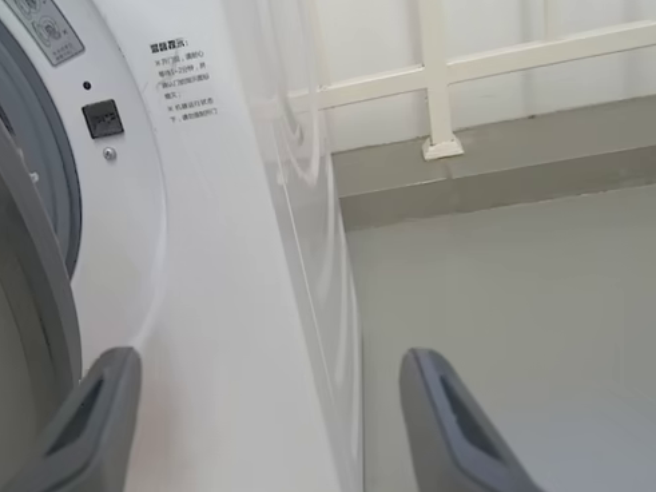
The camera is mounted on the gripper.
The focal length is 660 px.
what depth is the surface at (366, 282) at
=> roughly 99.6 centimeters
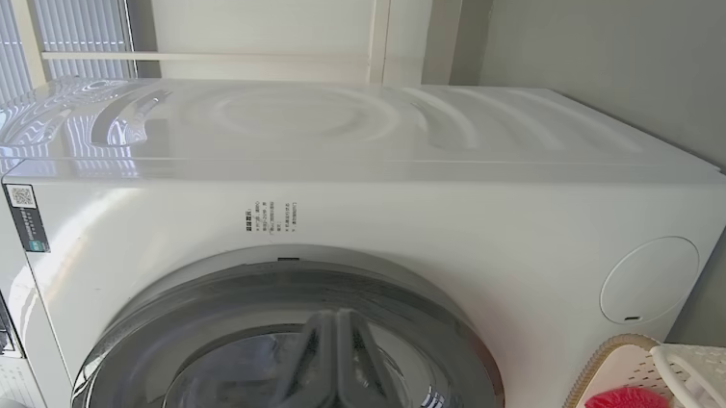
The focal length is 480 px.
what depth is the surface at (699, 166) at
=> roughly 47.7 centimeters
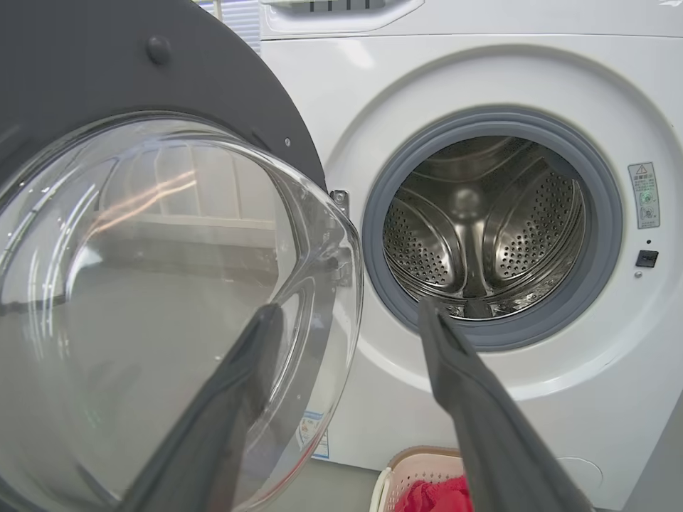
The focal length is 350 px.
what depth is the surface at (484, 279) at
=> roughly 46.1 centimeters
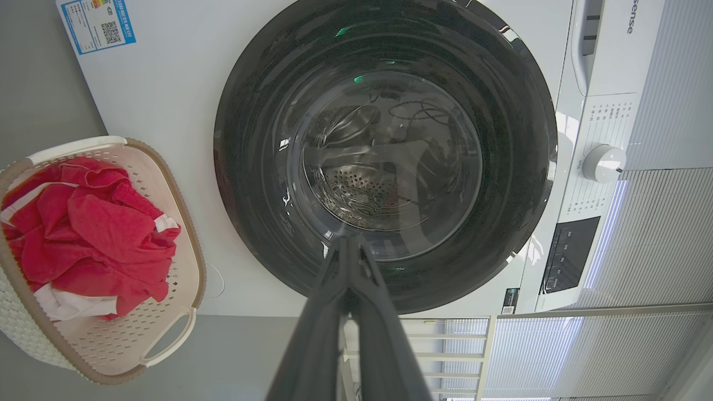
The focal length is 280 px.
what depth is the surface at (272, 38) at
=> roughly 29.5 centimeters
